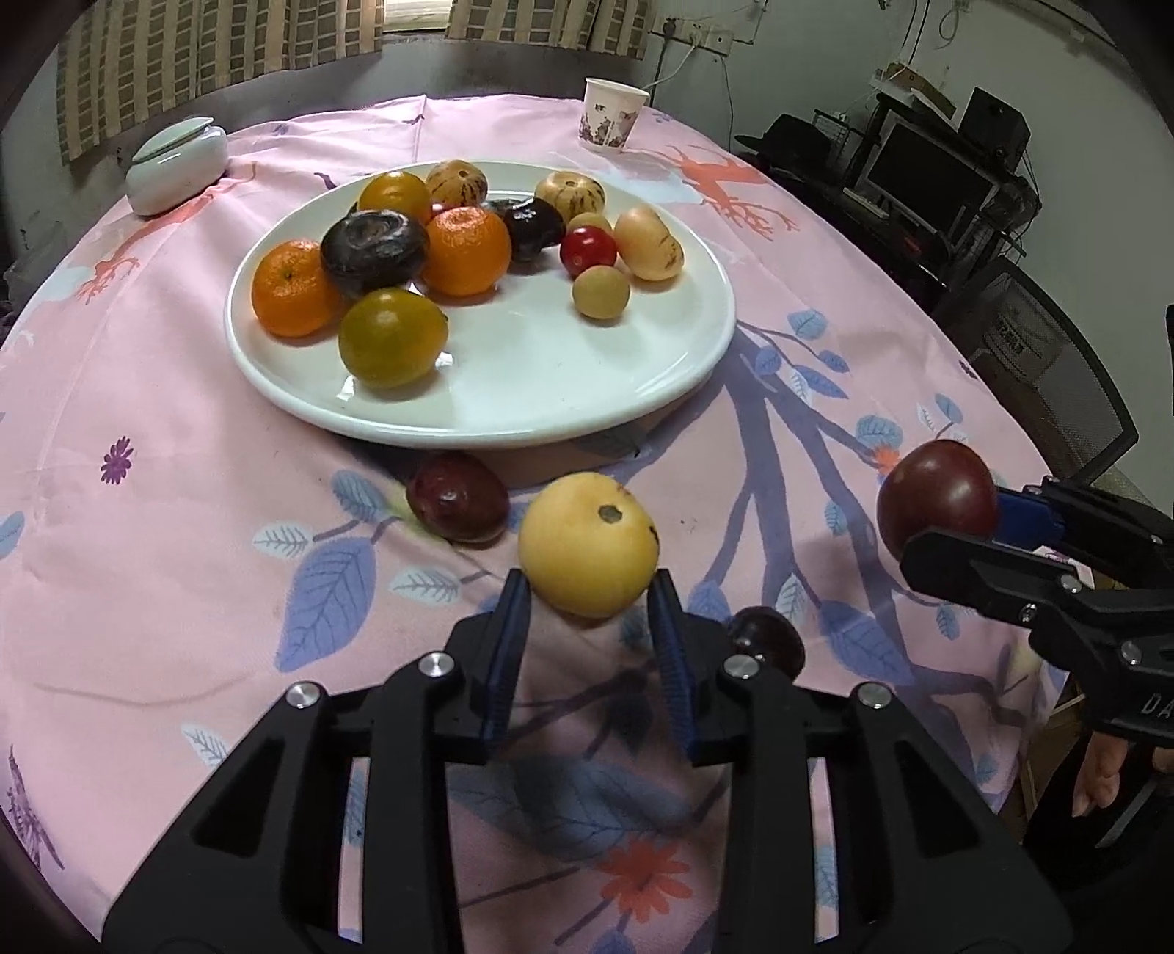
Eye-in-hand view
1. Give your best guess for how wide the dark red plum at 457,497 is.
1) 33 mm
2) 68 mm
1)
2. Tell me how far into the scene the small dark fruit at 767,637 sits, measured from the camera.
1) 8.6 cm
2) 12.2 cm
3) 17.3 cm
2)
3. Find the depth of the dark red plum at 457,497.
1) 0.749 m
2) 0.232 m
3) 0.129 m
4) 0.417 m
3)
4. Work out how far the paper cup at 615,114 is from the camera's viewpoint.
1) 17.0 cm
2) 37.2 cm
2)
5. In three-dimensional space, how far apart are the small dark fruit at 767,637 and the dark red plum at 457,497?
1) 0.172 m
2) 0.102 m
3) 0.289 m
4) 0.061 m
2)
